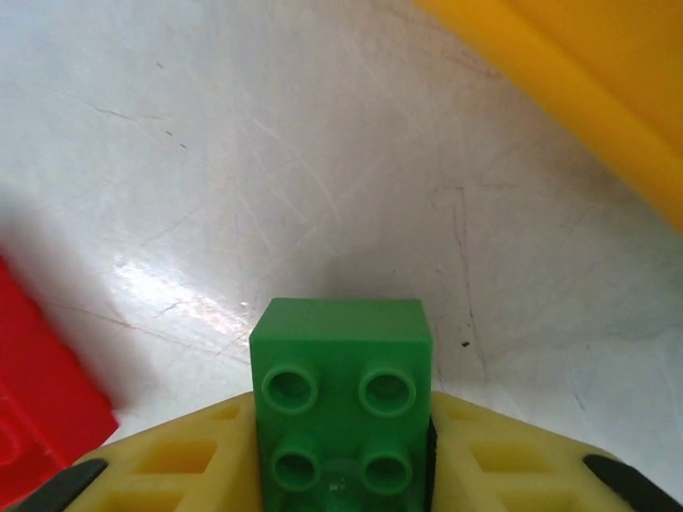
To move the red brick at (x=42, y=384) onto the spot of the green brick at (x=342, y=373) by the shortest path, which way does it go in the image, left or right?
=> Right.
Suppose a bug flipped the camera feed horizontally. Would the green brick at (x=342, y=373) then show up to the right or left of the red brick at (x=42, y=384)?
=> Left.
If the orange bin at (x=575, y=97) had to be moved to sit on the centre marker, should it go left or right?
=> Left.
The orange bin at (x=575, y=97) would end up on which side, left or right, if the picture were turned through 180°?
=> Left.
